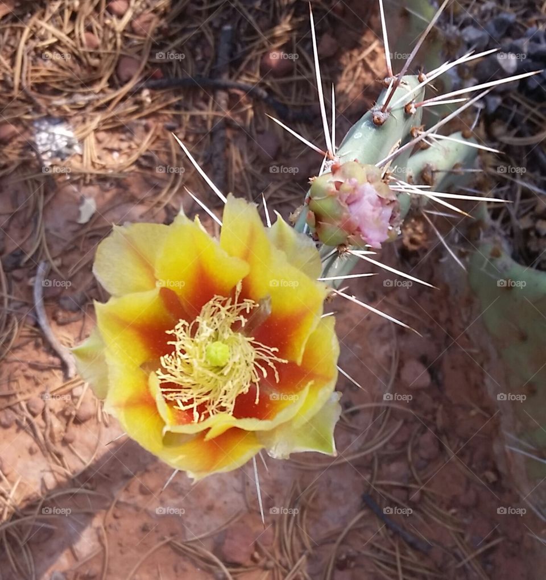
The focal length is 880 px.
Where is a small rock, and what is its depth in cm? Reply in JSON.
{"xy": [238, 545], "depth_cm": 28.8}
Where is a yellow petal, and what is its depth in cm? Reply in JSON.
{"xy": [272, 281], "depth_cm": 20.5}
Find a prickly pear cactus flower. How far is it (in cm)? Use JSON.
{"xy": [215, 342], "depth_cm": 21.8}
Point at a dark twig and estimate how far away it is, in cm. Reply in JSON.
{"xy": [228, 86], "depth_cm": 32.2}
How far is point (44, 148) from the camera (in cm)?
31.8
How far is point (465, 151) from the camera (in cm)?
26.9
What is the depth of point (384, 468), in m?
0.30
